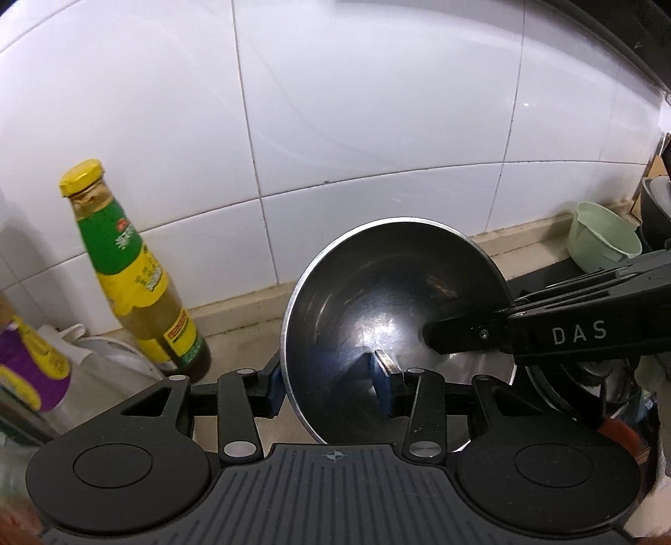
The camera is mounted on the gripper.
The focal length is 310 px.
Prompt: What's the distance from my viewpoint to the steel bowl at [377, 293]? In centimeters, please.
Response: 16.0 centimeters

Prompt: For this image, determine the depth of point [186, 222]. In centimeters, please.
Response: 29.3 centimeters

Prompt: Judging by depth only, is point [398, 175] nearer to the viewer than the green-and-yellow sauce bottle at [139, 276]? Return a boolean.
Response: False

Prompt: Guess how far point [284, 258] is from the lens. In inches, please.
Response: 14.5 inches

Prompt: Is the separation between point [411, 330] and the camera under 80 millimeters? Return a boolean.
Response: False

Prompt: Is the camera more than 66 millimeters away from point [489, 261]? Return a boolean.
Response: True

